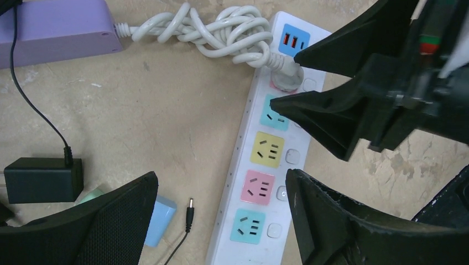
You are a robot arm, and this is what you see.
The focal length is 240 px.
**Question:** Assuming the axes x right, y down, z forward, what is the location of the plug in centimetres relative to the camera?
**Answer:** (5.2, -5.5, 25.1)

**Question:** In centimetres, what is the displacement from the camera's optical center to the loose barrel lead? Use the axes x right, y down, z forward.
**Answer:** (-5.4, 8.2, 26.0)

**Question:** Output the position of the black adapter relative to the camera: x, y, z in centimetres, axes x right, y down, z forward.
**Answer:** (-16.7, 3.8, 20.0)

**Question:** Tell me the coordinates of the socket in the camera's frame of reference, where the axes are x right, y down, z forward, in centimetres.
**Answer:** (3.4, 1.7, 25.8)

